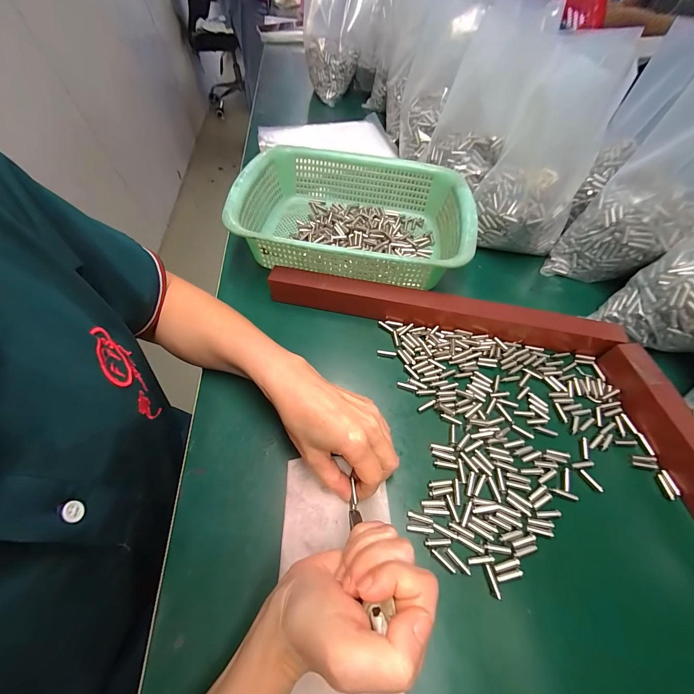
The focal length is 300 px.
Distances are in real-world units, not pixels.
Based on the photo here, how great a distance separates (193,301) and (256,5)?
189.3 cm

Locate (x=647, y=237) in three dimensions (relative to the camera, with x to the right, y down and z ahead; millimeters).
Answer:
(343, -125, 347)

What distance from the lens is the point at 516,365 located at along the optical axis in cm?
34.1

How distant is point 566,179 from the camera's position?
1.242 feet

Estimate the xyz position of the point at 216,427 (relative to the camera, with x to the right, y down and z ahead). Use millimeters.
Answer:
(-125, 77, 292)

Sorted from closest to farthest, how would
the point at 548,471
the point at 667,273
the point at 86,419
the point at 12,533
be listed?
the point at 12,533, the point at 86,419, the point at 548,471, the point at 667,273

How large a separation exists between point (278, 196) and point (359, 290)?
0.23 metres

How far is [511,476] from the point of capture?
27.5cm

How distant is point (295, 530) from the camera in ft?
0.81

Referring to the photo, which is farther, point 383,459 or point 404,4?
point 404,4

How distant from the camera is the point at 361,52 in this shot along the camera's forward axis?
68.8 cm

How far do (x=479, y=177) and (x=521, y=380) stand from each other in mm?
316

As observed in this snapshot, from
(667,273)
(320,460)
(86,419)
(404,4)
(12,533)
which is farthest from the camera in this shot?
(404,4)

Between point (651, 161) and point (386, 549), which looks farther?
point (651, 161)

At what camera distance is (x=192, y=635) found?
211 millimetres

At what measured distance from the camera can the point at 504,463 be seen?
281 mm

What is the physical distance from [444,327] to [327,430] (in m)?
0.21

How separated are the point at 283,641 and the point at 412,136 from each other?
67.3 cm

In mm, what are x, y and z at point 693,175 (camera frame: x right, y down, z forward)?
(367, -181, 321)

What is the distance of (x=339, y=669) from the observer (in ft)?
0.43

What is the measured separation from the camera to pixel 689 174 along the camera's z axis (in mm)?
319

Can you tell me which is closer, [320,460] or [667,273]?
[320,460]

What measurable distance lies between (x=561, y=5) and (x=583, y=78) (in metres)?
0.26
